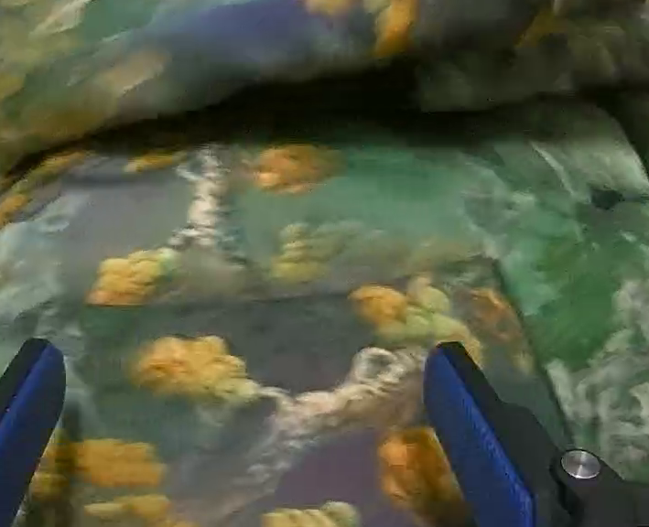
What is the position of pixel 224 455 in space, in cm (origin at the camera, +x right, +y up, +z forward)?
(-2.2, -4.4, 12.3)

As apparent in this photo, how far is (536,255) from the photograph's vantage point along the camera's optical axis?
6.53 inches

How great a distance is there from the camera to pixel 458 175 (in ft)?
0.598

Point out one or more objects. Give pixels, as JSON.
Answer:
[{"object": "large green padded garment", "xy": [245, 288]}]

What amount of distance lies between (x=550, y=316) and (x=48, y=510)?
0.140 metres

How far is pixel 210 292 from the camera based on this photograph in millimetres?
148

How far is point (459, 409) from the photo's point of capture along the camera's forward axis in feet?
0.326

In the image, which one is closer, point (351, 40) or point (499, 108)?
point (351, 40)

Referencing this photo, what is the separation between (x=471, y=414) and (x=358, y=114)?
0.420 ft

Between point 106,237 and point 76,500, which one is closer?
point 76,500

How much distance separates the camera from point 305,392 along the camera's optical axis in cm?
13.4

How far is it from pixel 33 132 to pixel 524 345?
0.545 feet

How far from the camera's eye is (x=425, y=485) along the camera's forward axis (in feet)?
0.407

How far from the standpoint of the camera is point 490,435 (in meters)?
0.088

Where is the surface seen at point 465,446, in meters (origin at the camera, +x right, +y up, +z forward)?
(0.025, -0.032, 0.094)

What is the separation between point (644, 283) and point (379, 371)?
0.316ft

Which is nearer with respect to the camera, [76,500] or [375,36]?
[76,500]

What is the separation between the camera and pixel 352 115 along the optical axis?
0.636ft
